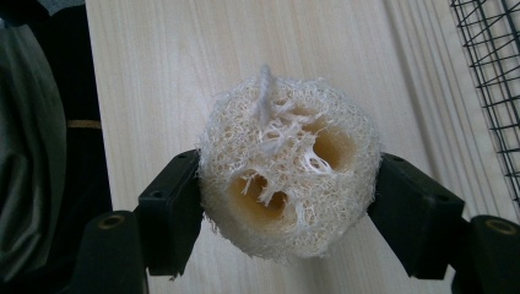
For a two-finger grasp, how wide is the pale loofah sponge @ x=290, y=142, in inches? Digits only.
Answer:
2.2
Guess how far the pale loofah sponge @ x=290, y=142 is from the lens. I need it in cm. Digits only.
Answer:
7.4
